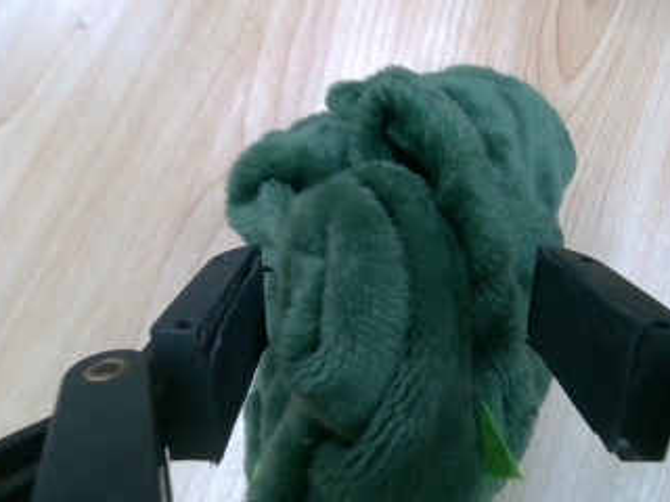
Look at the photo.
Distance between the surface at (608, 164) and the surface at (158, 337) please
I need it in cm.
Straight line: 18.2 cm.
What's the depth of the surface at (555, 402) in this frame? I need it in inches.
6.4 in.
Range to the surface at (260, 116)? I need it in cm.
Approximately 19.4 cm.
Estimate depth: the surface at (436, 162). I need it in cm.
Approximately 8.7 cm.
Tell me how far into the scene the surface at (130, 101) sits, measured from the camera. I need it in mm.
Somewhere near 199 mm.
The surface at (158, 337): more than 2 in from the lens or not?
yes
